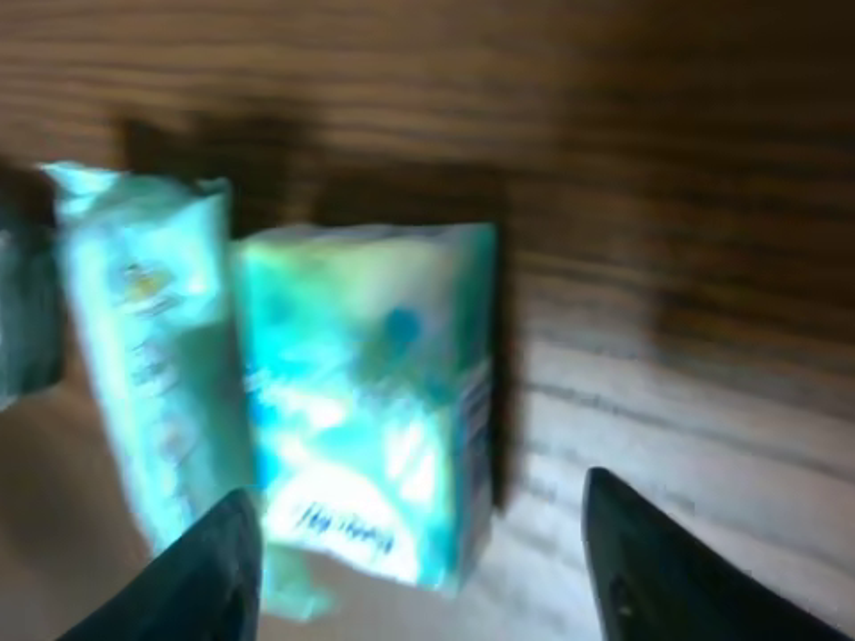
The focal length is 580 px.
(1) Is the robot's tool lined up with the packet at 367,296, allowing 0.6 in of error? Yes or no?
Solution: no
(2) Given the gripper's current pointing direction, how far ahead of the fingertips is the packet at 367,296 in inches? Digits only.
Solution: 1
